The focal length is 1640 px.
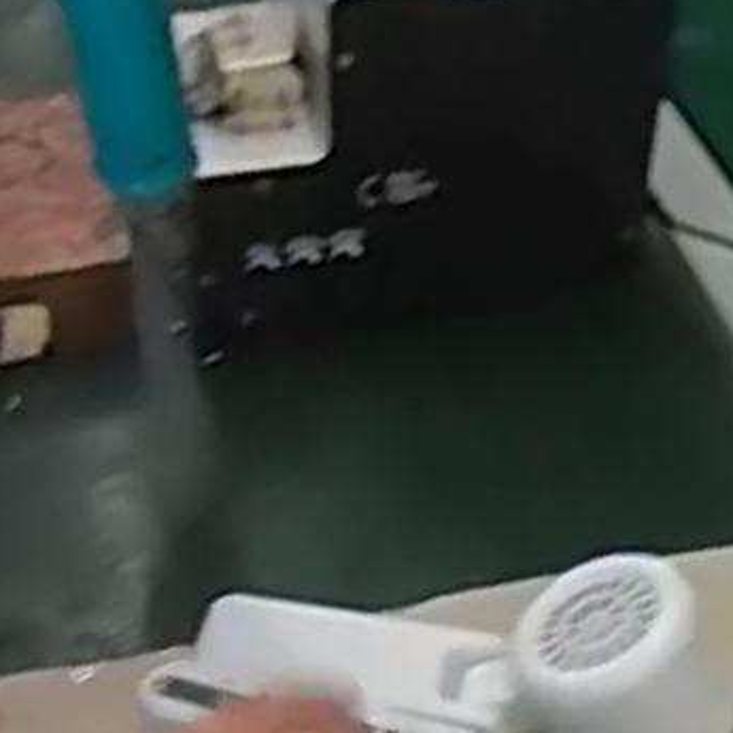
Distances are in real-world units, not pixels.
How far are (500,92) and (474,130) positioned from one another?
0.016 metres

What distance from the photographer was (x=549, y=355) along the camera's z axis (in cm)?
63.7

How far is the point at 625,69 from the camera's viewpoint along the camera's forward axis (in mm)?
594

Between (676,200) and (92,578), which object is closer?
(92,578)

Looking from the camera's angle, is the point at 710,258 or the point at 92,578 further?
the point at 710,258

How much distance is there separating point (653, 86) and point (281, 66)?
5.27 inches

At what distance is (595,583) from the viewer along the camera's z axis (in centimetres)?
48.2

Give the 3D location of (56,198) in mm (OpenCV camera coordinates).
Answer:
(-119, -64, 636)

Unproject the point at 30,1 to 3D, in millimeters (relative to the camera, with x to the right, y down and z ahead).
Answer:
(-168, -181, 841)

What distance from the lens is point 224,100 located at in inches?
23.91

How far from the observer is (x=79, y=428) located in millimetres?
616

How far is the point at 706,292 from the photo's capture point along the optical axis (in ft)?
2.126

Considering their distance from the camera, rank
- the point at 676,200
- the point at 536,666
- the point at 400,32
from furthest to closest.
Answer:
the point at 676,200 → the point at 400,32 → the point at 536,666

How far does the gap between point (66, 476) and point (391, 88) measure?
0.601 feet

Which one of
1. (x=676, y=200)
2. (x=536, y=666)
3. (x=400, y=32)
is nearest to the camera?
(x=536, y=666)

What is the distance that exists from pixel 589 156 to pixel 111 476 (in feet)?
0.697

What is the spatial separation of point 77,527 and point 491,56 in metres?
0.222

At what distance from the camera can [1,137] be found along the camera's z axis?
2.183 feet

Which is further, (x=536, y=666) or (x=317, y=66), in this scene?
(x=317, y=66)

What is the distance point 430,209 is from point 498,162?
0.097 feet

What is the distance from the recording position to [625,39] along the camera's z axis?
0.586 m

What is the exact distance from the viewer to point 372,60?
569 millimetres

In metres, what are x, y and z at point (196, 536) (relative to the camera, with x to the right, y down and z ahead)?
(-0.064, 0.063, 0.608)
